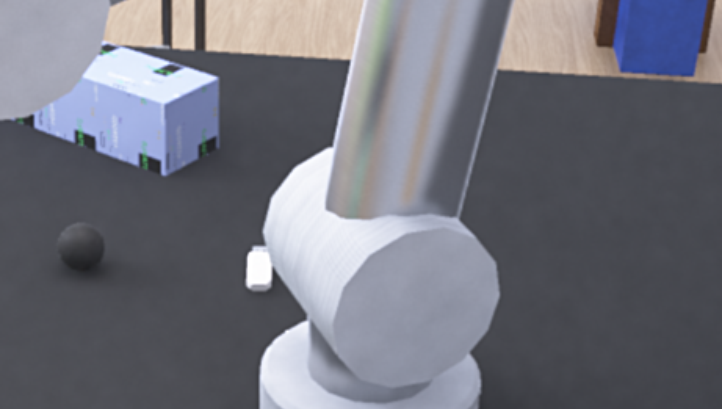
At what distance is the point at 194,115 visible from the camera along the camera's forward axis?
1.183 metres

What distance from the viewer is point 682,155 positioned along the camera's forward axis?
4.126ft

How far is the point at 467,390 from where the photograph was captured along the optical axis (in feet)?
2.845

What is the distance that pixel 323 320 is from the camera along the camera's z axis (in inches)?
31.68

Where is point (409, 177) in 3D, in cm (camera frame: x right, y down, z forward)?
(2.6, -1.4, 78.8)

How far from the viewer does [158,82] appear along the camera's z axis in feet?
3.873

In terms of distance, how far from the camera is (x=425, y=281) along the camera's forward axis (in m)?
0.801

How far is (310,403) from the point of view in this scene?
84.7cm

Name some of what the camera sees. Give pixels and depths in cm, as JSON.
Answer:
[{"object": "USB stick", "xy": [259, 270], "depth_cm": 103.2}, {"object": "ball", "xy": [80, 246], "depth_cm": 101.5}]

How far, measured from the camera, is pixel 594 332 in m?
0.998
